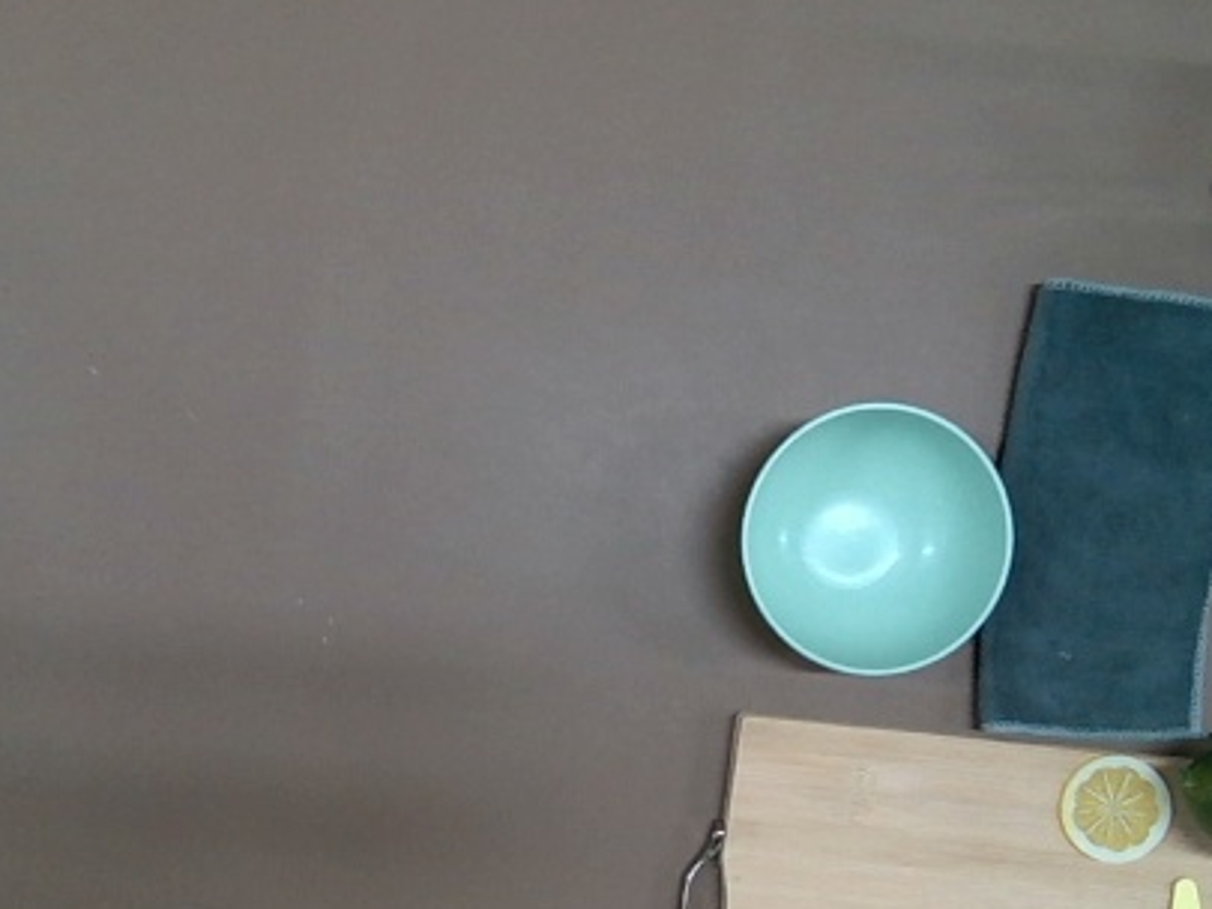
- Ignore everything else; how wide is the green bowl at pixel (878, 524)? Answer in m. Leave out the unit.
= 0.132
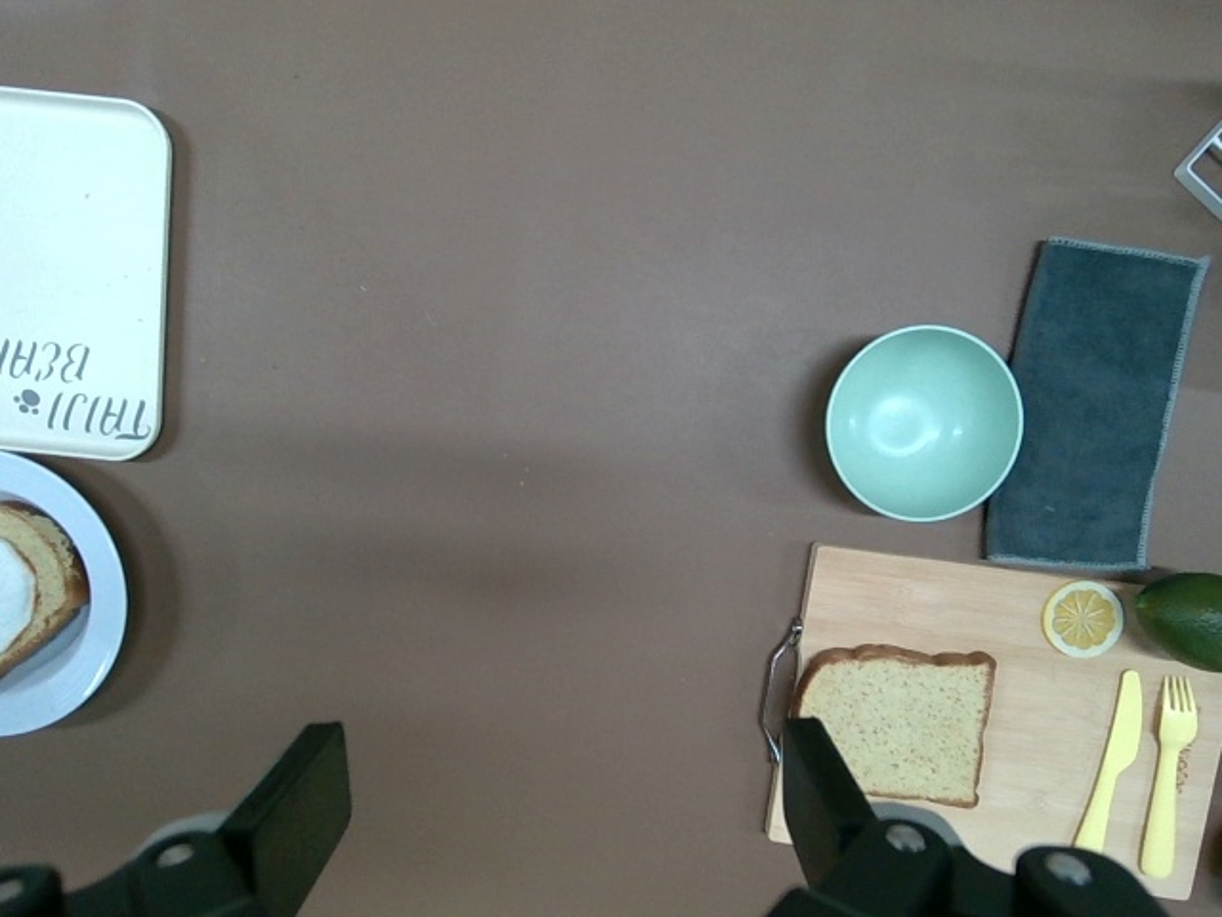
- Ignore everything else; how wide is the lemon slice at pixel (1083, 612)? Answer in m. Leave out the unit.
= 0.061
